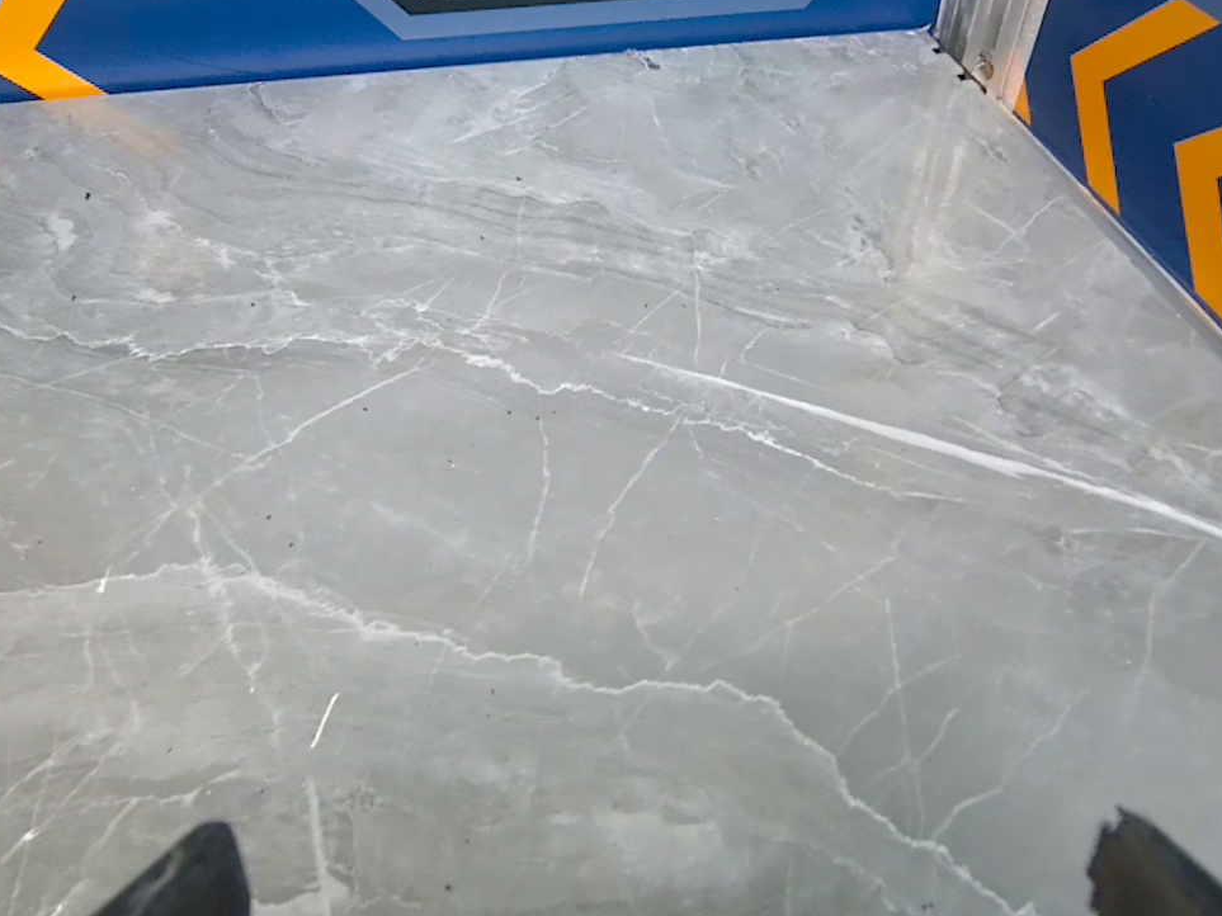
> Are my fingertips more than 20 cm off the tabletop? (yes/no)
No.
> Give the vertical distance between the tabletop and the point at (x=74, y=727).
It's 0.0 cm up.
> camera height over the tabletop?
The camera is at 18.4 cm.
